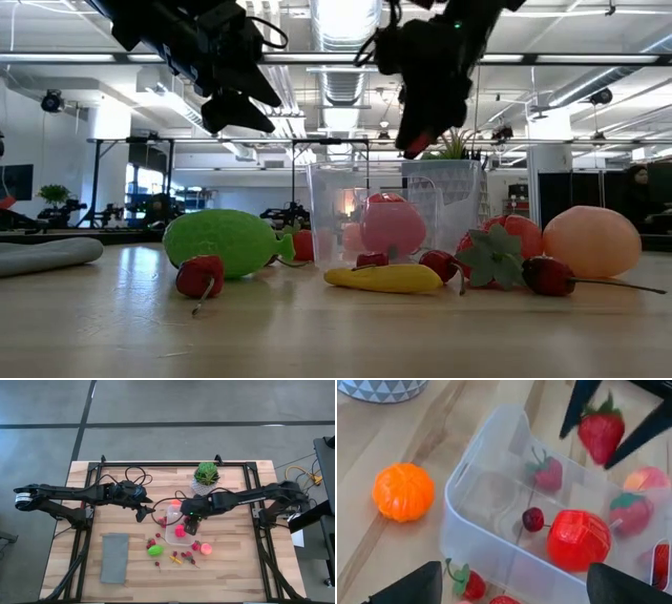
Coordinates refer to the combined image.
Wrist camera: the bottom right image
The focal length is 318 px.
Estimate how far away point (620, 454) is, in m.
0.223
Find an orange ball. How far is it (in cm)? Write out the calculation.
Pixel: (403, 492)
Endpoints: (372, 492), (434, 492)
Size in the image = 434 - 372 = 62 px
Actual size ≈ 5.2 cm
Distance from the camera = focal length × actual size / size in the image = 318 × 5.2 / 62 = 26.7 cm
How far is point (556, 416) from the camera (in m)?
0.432
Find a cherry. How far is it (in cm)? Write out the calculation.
Pixel: (534, 519)
Endpoints: (533, 507), (533, 532)
Size in the image = 532 - 507 = 25 px
Actual size ≈ 2.4 cm
Distance from the camera = focal length × actual size / size in the image = 318 × 2.4 / 25 = 30.5 cm
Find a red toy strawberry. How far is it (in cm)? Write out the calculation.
Pixel: (603, 434)
Endpoints: (588, 406), (615, 448)
Size in the image = √((615 - 588)² + (448 - 406)²) = 50 px
Actual size ≈ 3.6 cm
Distance from the camera = focal length × actual size / size in the image = 318 × 3.6 / 50 = 22.9 cm
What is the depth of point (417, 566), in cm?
27.2
